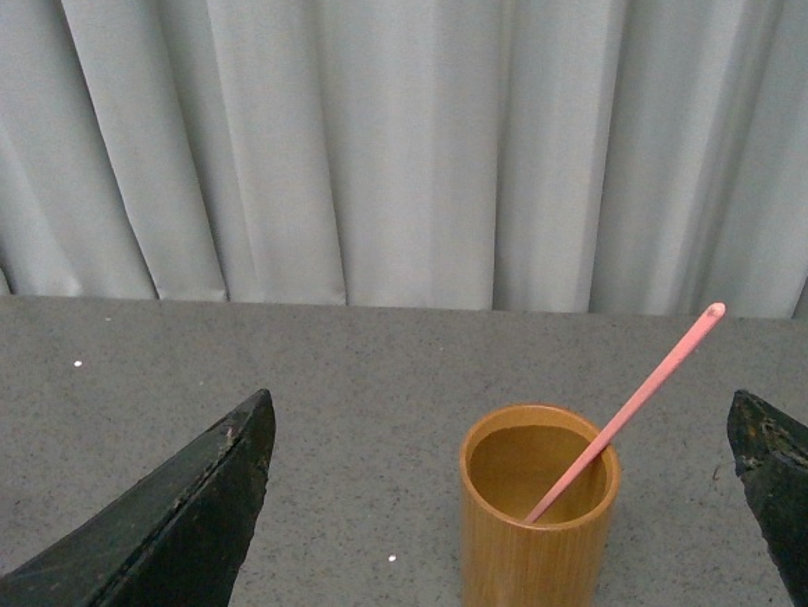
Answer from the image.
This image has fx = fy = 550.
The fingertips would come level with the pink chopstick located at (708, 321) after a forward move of 13.2cm.
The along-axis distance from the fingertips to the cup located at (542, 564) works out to 8.8cm.
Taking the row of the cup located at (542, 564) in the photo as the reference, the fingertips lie above it.
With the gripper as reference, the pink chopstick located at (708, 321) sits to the right.
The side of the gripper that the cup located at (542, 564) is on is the right.
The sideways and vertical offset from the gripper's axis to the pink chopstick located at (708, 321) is 11.1cm to the right and 7.2cm down.
